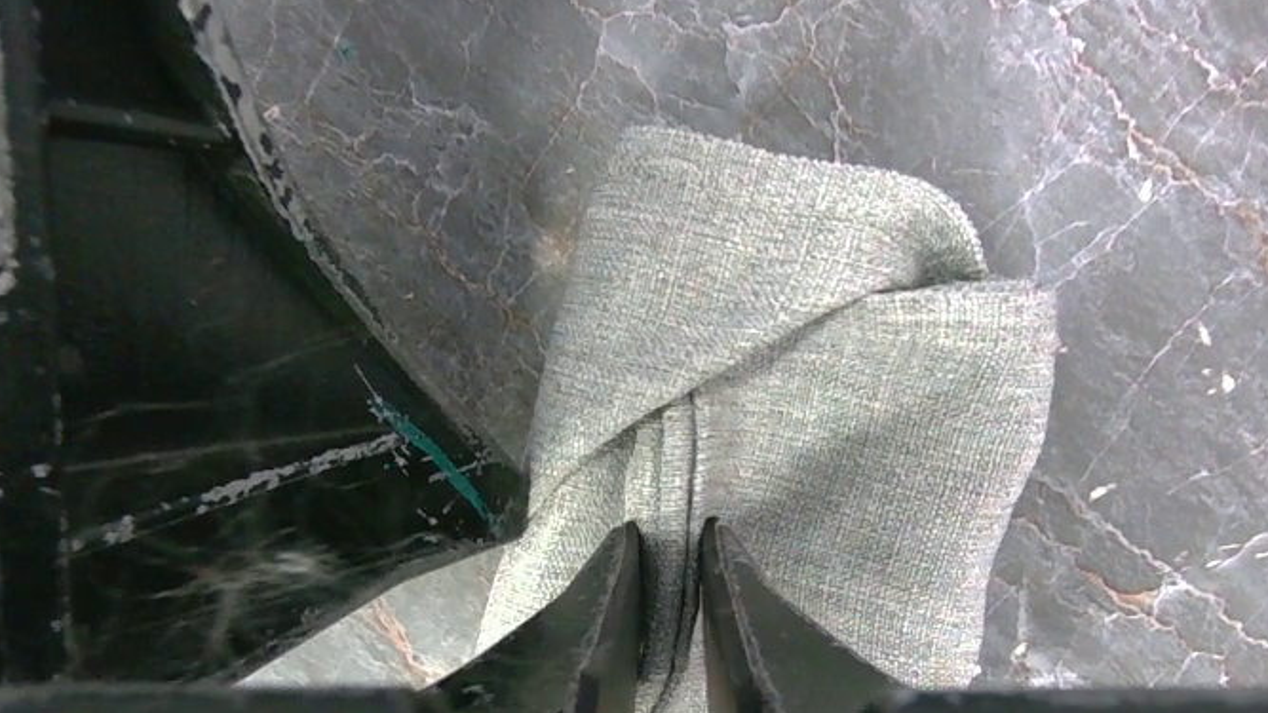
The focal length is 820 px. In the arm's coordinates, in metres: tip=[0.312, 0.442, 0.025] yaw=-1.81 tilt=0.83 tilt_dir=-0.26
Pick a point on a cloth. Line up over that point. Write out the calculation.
Cloth: pixel (666, 542)
Going straight down, the gripper lands at: (671, 541)
Error right in the picture ≈ -0.001 m
Error up in the picture ≈ 0.001 m
Picture right, in the arm's axes = (cos(yaw), sin(yaw)) = (cos(-1.81), sin(-1.81)) = (-0.237, -0.972)
Picture up, in the arm's axes = (-sin(yaw), cos(yaw)) = (0.972, -0.237)
Move = error right × picture right + error up × picture up = -0.001 × (-0.237, -0.972) + 0.001 × (0.972, -0.237) = (0.001, 0.001) m
Goal = tip + move = (0.312, 0.442) + (0.001, 0.001) = (0.313, 0.443) m
Length of the move = √(0.001² + 0.001²) = 0.001 m
Lined up to begin with (within 0.02 m)? 0.001 < 0.02, so yes
